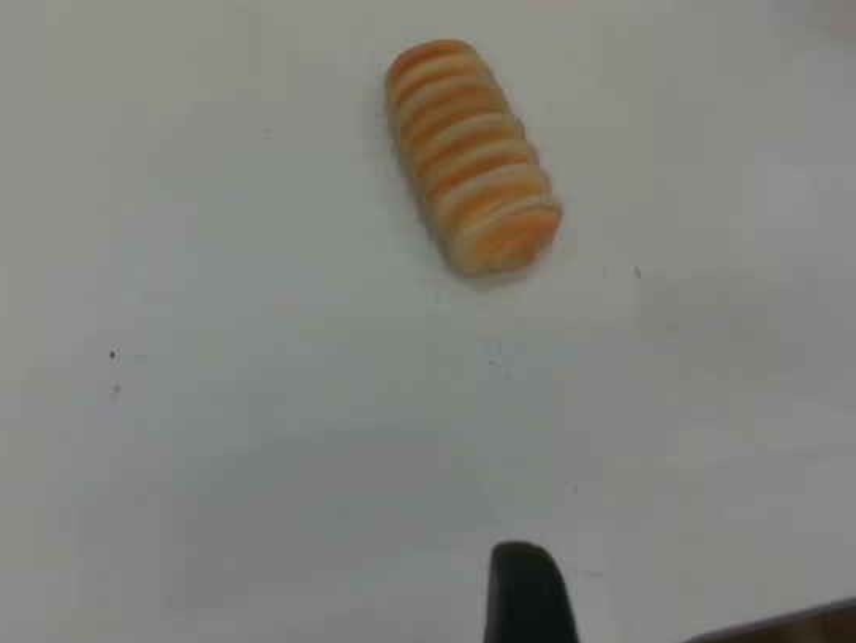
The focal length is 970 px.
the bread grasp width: 65 millimetres
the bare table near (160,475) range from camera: 464 millimetres
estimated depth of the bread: 491 millimetres
